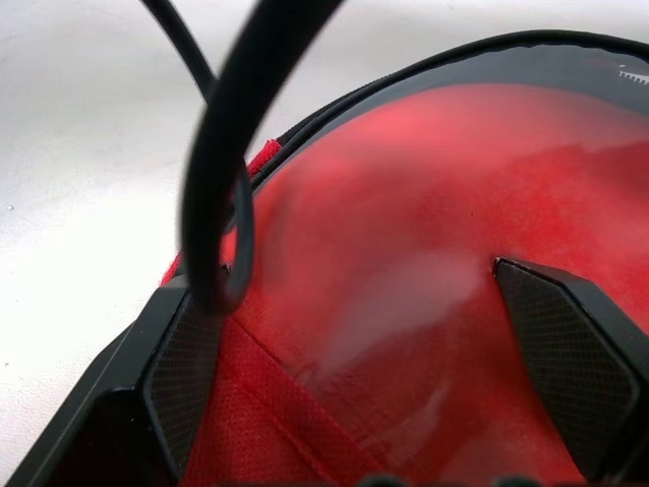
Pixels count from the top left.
Check whether the table tennis paddle at <426, 202> lies at a greater depth than point <291, 417>.
A) Yes
B) No
A
Compare the depth of point <78, 255> and point <233, 393>; which is closer to the camera?
A) point <78, 255>
B) point <233, 393>
B
How long would a straight line from the table tennis paddle at <426, 202> to point <291, 417> be?
A) 6.7cm
B) 12.6cm
A
Camera-to-point <342, 124> range?
A) 12.6cm
B) 1.2cm
C) 5.8cm
D) 2.6cm
A
Say whether point <207, 466> sits closer to the lens than point <547, 164> does.
A) No
B) Yes
B
Kindly provide the distance between point <207, 466> and point <78, 255>.
A) 14.9cm
B) 8.9cm
B
More than 4cm between the camera and point <297, 418>?
A) Yes
B) No
A
How long would a straight line from point <233, 393> to point <547, 164> be?
A) 15.5cm
B) 10.8cm
B
